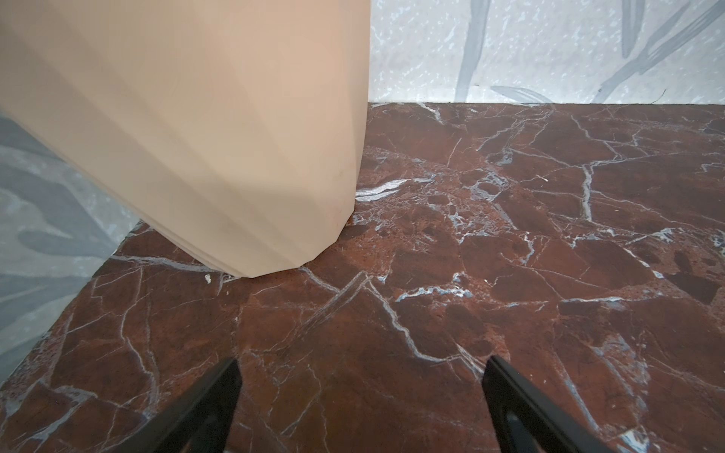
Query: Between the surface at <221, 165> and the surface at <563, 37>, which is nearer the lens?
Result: the surface at <221, 165>
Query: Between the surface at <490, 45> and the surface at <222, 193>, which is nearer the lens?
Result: the surface at <222, 193>
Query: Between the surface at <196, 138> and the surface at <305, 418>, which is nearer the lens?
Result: the surface at <196, 138>
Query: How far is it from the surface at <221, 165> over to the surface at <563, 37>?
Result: 45.6 cm
